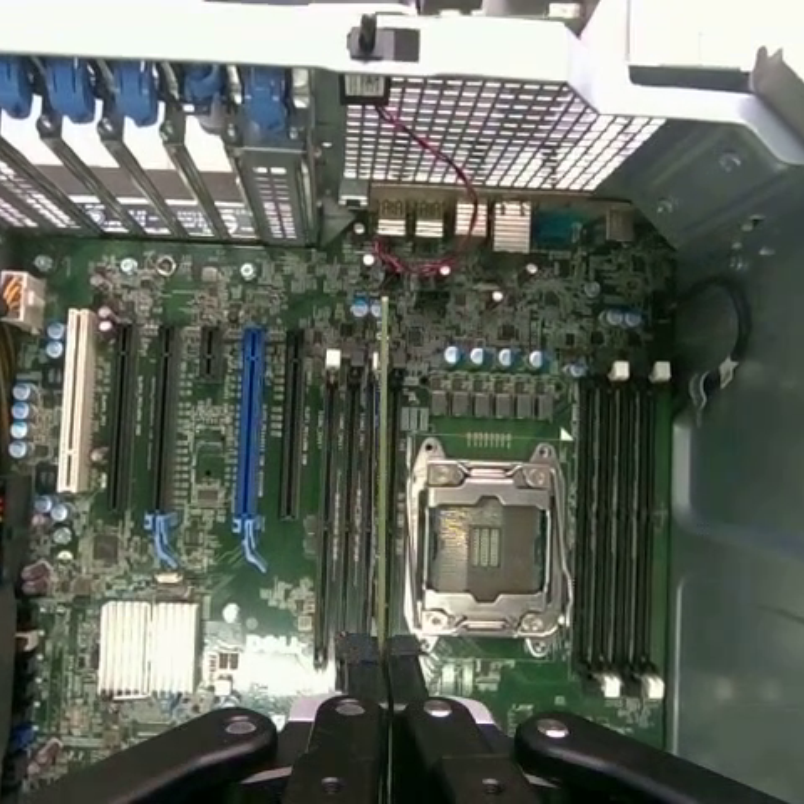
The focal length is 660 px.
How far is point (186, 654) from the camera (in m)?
0.305
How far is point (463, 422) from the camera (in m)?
0.319
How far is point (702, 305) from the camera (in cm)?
29.9
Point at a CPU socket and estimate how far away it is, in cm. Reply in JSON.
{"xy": [488, 543], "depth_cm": 31.4}
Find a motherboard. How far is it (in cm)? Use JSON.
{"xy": [287, 451], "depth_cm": 31.3}
